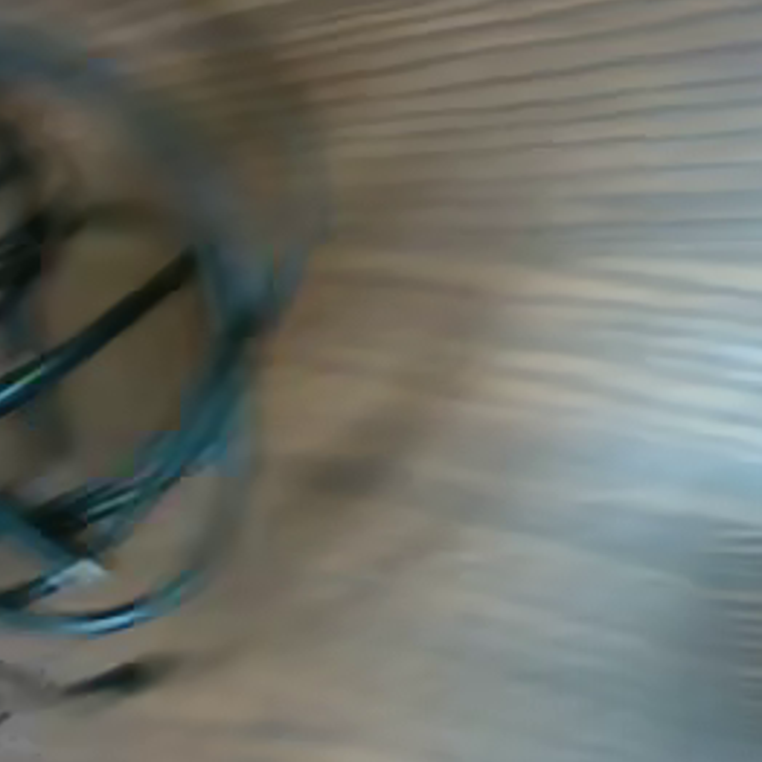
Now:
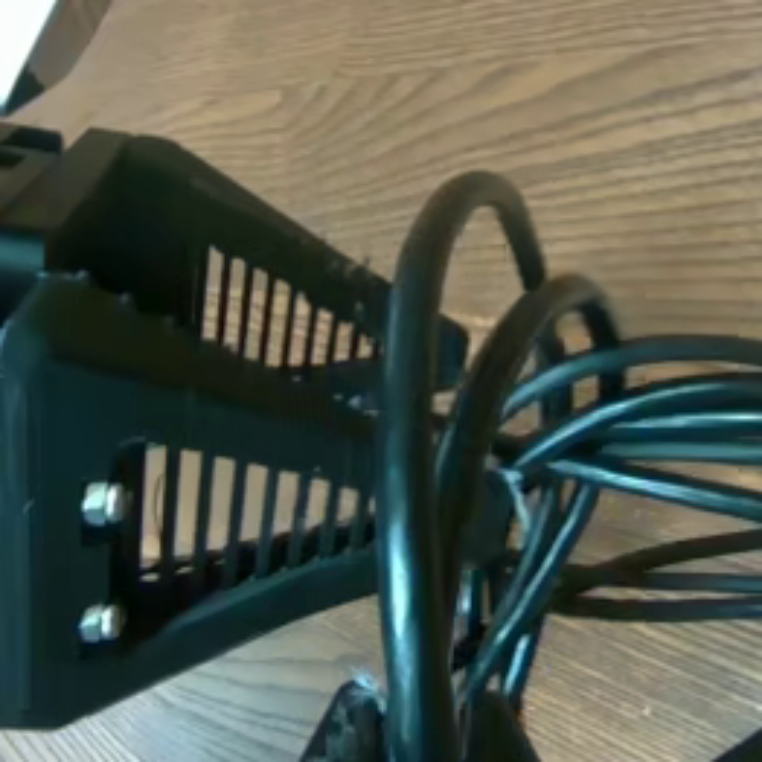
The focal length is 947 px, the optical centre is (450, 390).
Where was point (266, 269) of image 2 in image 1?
moved
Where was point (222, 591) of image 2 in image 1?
moved
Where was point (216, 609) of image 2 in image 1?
moved
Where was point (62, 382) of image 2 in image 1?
moved
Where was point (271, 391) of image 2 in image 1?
moved
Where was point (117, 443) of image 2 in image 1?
moved
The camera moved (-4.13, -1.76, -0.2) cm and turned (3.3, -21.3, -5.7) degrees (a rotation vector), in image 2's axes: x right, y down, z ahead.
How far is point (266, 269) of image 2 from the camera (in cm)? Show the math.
In image 1: it moved, so can't triangulate
Estimated depth ≈ 18.8 cm
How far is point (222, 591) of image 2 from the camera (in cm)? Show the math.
In image 1: it moved, so can't triangulate
Estimated depth ≈ 14.7 cm
